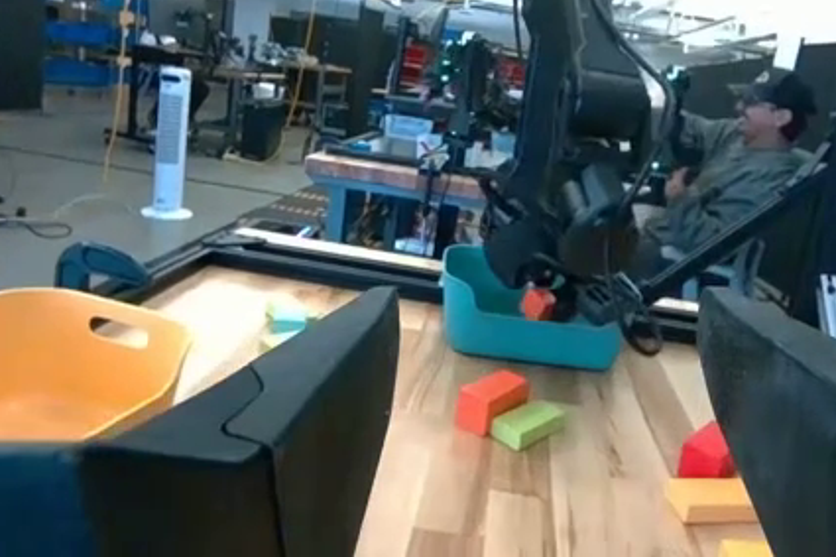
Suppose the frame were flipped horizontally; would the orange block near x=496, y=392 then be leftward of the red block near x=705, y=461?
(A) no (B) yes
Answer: A
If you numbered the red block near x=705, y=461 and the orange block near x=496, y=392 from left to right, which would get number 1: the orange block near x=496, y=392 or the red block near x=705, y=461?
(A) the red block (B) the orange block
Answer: B
